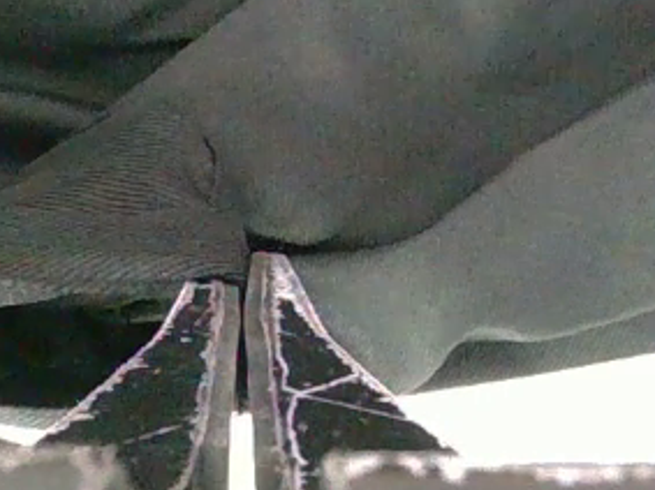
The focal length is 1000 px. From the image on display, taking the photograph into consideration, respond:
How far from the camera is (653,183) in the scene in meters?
0.19

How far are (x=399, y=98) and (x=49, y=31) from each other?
3.03 inches

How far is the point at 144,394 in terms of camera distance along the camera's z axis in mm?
92

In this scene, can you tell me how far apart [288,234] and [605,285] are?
0.202ft

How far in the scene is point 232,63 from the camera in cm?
19.7

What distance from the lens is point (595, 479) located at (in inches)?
1.40

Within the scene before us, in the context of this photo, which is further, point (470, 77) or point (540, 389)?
point (540, 389)

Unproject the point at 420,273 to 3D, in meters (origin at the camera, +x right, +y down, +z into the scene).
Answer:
(0.018, 0.005, 0.197)

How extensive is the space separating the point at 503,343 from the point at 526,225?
3.4 centimetres

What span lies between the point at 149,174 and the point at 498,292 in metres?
0.07

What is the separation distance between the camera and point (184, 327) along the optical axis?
0.11m

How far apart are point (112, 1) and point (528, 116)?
0.09 meters

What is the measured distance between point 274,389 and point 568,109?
0.12 metres

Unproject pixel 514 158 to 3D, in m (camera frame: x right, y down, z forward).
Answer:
(0.036, -0.017, 0.198)

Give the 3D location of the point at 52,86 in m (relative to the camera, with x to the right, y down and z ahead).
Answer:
(-0.061, -0.035, 0.216)

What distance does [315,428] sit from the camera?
0.08 metres

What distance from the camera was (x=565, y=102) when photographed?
0.20 meters

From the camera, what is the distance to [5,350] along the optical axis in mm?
250

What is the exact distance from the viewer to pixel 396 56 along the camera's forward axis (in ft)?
0.63
